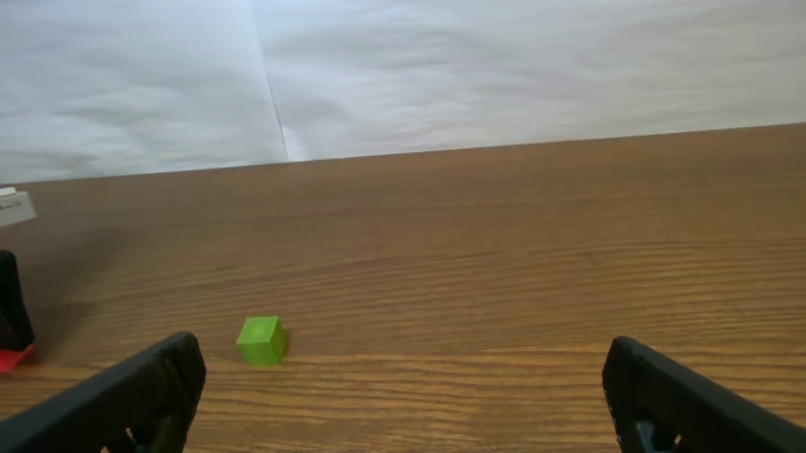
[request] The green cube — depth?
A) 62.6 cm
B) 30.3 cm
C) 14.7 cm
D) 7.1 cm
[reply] B) 30.3 cm
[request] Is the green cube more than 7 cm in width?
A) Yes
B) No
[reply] B) No
